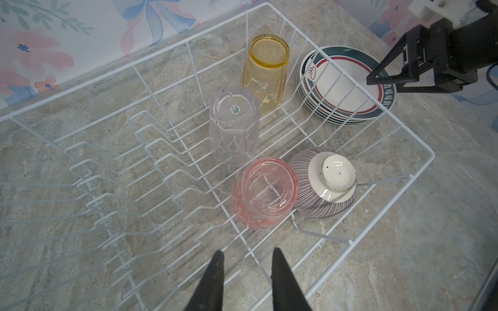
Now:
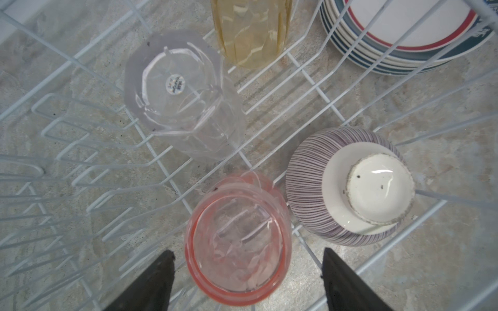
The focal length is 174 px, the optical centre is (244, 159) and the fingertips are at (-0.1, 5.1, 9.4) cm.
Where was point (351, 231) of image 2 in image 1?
[327, 200]
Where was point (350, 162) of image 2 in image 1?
[322, 158]
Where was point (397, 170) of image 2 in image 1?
[346, 163]
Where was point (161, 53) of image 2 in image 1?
[228, 95]
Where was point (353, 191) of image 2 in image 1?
[325, 174]
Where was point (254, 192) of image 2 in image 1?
[278, 160]
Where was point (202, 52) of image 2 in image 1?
[249, 97]
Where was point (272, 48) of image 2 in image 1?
[273, 102]
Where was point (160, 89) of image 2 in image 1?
[227, 110]
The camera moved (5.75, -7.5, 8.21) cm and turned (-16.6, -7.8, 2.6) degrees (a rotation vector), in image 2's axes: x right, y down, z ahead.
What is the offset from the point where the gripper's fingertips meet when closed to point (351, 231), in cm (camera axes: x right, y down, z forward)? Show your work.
In image 1: (327, 200)
Lens distortion: small
Without the rotation = (327, 200) rotated by (16.6, 7.8, -2.6) degrees = (357, 145)
Shift in y = 145 − 231 = -86 px
Pixels from centre = 145 − 159 = -14 px
Depth = (focal length × move down − pixels from centre × move ahead) ÷ shift = (174 × (-7.5) − (-14) × 8.21) ÷ (-86) = (-1305 − (-114.94)) ÷ (-86) = -1190.06 ÷ (-86) = 13.8 cm
Right of the camera ≈ 8.5 cm
Down from the camera ≈ 5.3 cm
From the fingertips = (right, down, depth) − fingertips = (8.5, 5.3, 13.8) − (-0.1, 5.1, 9.4) = (8.6, 0.2, 4.4) cm
Would closing now pinch that exact spot? no
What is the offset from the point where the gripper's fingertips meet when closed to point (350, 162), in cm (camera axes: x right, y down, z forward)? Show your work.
In image 1: (322, 158)
Lens distortion: small
Without the rotation = (322, 158) rotated by (16.6, 7.8, -2.6) degrees = (356, 99)
Shift in y = 99 − 162 = -63 px
Pixels from centre = 99 − 159 = -60 px
Depth = (focal length × move down − pixels from centre × move ahead) ÷ shift = (174 × (-7.5) − (-60) × 8.21) ÷ (-63) = (-1305 − (-492.6)) ÷ (-63) = -812.4 ÷ (-63) = 12.9 cm
Right of the camera = (x − centre x) × depth ÷ focal length = (350 − 244) × 12.9 ÷ 174 = 7.9 cm
Down from the camera = (y − centre y) × depth ÷ focal length = (162 − 159) × 12.9 ÷ 174 = 0.2 cm
From the fingertips = (right, down, depth) − fingertips = (7.9, 0.2, 12.9) − (-0.1, 5.1, 9.4) = (8.0, -4.9, 3.5) cm
Would closing now pinch that exact spot? no
